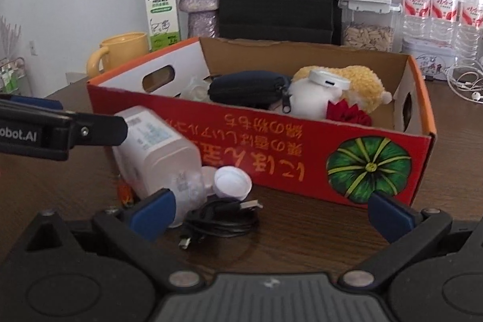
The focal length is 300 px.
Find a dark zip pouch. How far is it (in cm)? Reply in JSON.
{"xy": [257, 90], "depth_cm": 24.9}
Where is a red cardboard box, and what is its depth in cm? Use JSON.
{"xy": [337, 162], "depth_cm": 19.9}
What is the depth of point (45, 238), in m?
0.063
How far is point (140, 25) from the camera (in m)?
0.855
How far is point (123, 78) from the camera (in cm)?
31.7
